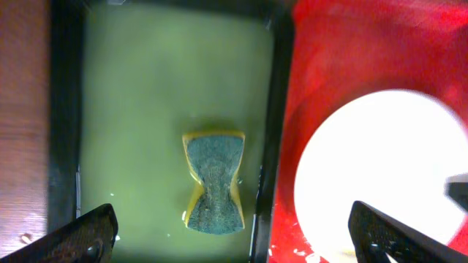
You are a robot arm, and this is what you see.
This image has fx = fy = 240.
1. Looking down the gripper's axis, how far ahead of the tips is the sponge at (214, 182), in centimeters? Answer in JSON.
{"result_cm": 10.1}
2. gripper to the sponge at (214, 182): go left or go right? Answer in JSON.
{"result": "left"}
